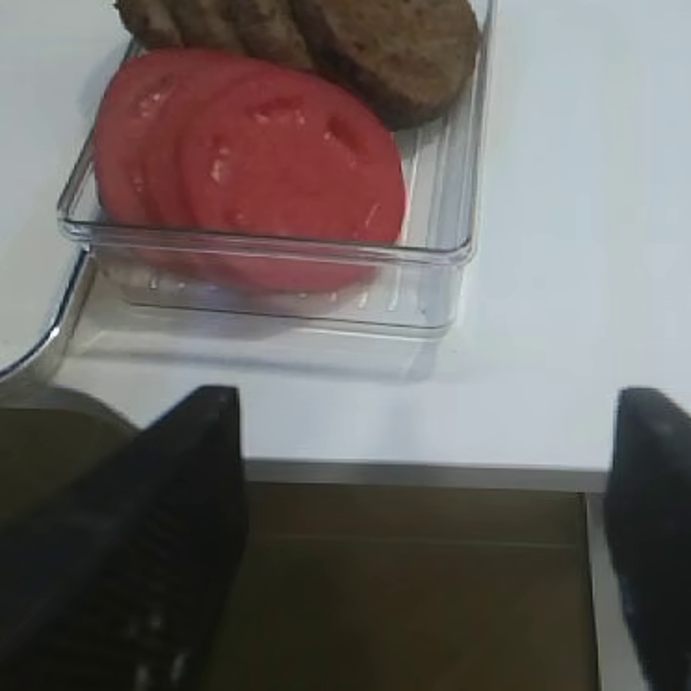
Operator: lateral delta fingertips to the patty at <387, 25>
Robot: left by 0.016 m
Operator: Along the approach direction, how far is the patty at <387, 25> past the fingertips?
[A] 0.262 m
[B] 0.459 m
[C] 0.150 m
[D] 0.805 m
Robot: A
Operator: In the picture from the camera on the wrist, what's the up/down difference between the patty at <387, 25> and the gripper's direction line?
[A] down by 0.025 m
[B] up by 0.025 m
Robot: B
